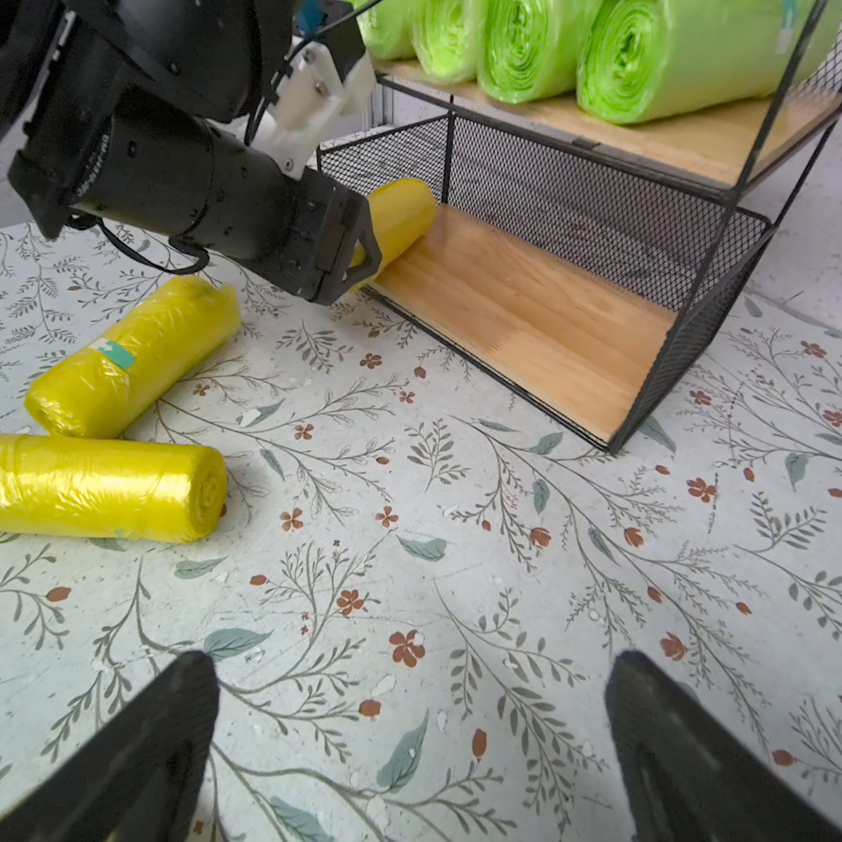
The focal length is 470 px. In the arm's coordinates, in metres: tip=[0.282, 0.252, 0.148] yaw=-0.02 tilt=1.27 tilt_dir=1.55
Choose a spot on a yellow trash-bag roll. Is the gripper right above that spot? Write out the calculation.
Yellow trash-bag roll: at (11, 483)
Going straight down, the gripper lands at: (410, 806)
Gap right in the image ~ -0.199 m
Gap up in the image ~ 0.111 m
Image right, in the arm's axes = (cos(yaw), sin(yaw)) = (cos(-0.02), sin(-0.02)) = (1.000, -0.020)
Image up, in the arm's axes = (-sin(yaw), cos(yaw)) = (0.020, 1.000)
Move = gap right * image right + gap up * image up = -0.199 * (1.000, -0.020) + 0.111 * (0.020, 1.000) = (-0.197, 0.115) m
Goal = tip + move = (0.282, 0.252) + (-0.197, 0.115) = (0.085, 0.367) m
Distance to move = sqrt((-0.197)**2 + 0.115**2) = 0.228 m
Lined up (within 0.02 m)? 0.228 >= 0.02, so no
